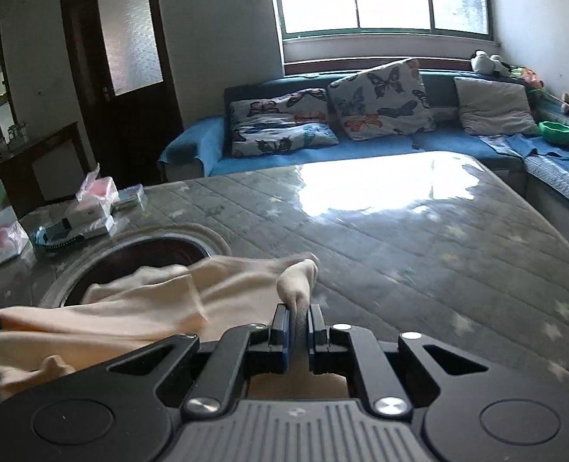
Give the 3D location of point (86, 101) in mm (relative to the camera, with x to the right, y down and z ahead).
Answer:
(-1635, -1060, 2099)

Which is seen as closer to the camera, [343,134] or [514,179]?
[514,179]

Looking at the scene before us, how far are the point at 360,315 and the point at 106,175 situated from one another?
275.0 centimetres

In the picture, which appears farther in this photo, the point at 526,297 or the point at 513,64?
the point at 513,64

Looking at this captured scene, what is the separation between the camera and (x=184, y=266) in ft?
1.356

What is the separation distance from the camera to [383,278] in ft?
1.104

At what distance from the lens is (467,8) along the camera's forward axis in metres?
2.164

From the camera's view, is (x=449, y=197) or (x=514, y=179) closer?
(x=449, y=197)

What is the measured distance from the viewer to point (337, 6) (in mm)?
2324

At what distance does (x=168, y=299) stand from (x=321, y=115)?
1821mm

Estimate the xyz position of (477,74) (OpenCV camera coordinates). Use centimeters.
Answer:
(141.8, -117.2, 184.4)

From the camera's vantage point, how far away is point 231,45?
6.296 feet

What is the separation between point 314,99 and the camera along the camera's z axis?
6.184 ft

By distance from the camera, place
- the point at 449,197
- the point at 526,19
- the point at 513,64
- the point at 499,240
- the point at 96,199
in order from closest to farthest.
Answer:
the point at 499,240
the point at 449,197
the point at 96,199
the point at 526,19
the point at 513,64

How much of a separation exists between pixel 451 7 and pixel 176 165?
288.4cm

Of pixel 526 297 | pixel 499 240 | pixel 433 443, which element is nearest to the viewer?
pixel 433 443

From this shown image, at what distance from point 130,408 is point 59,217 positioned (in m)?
0.814

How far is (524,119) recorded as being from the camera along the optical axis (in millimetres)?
1618

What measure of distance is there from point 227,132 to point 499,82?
6.435 ft

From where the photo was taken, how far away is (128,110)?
233.1 cm

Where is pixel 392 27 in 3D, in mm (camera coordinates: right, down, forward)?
(969, -1882, 2382)

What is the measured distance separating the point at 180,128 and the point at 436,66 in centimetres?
206.6

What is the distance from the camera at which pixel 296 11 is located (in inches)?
93.18
